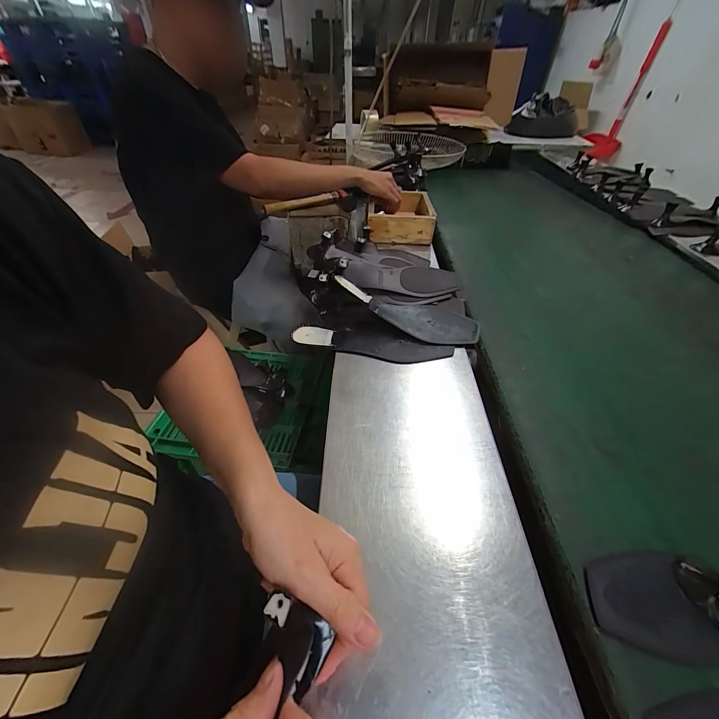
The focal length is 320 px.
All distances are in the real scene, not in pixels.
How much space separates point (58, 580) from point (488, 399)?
0.439 m

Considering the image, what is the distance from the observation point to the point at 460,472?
34.3 centimetres

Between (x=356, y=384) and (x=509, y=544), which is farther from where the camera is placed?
(x=356, y=384)

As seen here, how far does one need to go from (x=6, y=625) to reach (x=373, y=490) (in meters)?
0.257

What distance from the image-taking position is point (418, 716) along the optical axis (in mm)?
219

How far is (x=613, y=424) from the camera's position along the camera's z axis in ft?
1.391

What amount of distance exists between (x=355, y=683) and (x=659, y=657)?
9.58 inches

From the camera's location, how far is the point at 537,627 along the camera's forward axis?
255 mm

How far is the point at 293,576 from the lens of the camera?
20.6cm

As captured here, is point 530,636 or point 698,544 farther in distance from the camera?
point 698,544

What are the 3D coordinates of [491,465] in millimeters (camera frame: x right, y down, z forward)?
(146, 117, 354)

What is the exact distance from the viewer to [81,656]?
0.492 ft

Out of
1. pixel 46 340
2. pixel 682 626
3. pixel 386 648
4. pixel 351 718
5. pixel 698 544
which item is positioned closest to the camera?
pixel 46 340

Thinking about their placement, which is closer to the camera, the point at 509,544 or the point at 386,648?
the point at 386,648

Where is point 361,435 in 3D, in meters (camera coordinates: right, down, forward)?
(0.002, 0.089, 0.379)

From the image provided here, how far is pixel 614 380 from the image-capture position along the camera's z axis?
47.7 cm

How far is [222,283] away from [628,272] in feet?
3.614

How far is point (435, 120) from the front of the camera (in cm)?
135.8

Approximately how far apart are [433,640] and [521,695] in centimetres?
6.4

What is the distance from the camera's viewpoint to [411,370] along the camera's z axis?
45.1cm

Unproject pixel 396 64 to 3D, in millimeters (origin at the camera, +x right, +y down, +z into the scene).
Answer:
(154, -1228, 1342)

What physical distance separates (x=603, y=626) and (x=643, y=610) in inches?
1.61

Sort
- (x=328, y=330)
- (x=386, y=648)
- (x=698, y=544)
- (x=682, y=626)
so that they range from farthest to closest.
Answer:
1. (x=328, y=330)
2. (x=698, y=544)
3. (x=682, y=626)
4. (x=386, y=648)
